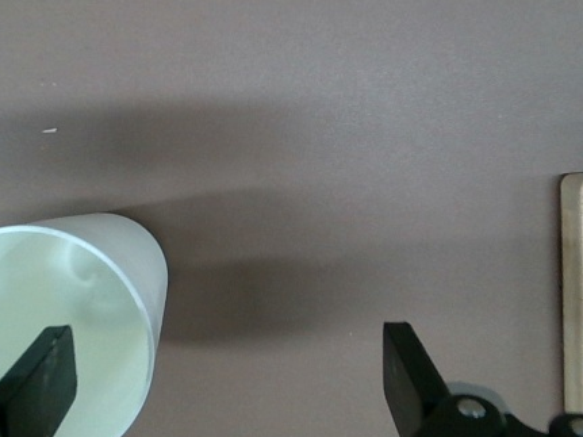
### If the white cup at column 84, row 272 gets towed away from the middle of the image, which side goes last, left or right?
Right

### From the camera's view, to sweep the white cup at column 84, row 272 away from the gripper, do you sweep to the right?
No

